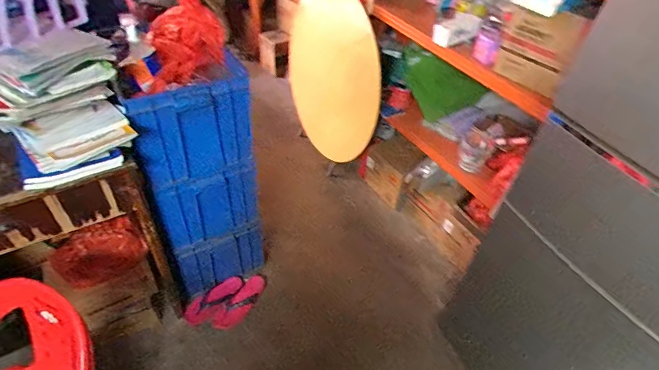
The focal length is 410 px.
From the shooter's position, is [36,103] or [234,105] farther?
[234,105]

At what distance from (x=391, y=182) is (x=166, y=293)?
50.23 inches

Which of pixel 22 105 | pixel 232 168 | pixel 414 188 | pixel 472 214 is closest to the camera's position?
pixel 22 105

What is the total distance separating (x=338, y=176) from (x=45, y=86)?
1.665 metres

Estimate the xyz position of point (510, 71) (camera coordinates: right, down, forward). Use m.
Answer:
(0.607, -0.379, 1.362)

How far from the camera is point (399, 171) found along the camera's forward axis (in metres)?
2.263

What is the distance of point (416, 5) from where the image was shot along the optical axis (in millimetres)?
1775

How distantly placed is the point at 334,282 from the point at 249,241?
2.048ft

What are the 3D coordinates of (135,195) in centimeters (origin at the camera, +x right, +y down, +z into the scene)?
(-55.9, 2.9, 117.1)

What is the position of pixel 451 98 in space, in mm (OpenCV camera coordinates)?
(593, -418, 1970)

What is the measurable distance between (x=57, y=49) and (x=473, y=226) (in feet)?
5.384

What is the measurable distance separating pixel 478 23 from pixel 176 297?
162.1 cm

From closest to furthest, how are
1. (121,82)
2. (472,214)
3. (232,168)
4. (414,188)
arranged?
1. (121,82)
2. (232,168)
3. (472,214)
4. (414,188)

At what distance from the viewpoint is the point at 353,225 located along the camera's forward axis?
2.286 metres

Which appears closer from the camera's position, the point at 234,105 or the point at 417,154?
the point at 234,105

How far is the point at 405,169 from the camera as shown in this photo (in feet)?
7.389

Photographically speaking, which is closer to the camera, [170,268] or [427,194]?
[170,268]

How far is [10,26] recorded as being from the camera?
3.260ft

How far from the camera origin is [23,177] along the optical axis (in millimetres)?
970

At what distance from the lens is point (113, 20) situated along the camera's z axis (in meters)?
1.153

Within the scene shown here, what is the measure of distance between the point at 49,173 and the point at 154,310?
825 millimetres

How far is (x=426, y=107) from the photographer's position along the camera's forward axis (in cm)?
198.5

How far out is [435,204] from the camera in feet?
6.570
